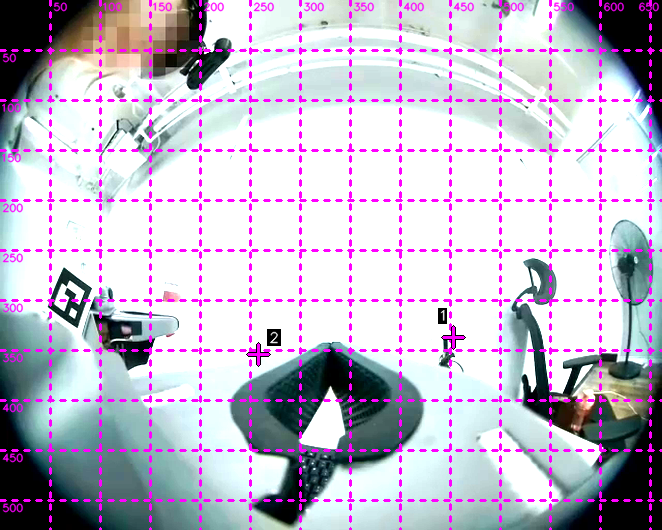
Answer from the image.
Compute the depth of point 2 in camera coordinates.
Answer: The camera is separated from point 2 by 582 mm.
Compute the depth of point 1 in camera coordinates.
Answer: The camera's distance to point 1 comes out to 374 mm.
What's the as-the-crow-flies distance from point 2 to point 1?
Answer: The estimated distance from point 1 to point 2 is 734 mm.
